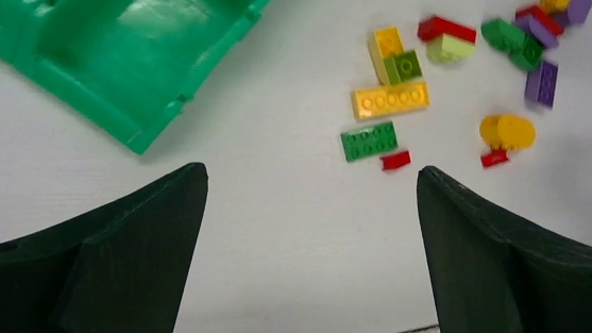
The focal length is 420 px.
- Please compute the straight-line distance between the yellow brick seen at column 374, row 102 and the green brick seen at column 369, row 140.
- approximately 1.7 inches
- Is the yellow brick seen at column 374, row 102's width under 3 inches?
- yes
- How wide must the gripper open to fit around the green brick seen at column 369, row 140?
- approximately 1.2 inches
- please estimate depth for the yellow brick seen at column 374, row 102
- approximately 18.0 inches
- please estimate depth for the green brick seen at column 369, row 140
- approximately 17.9 inches
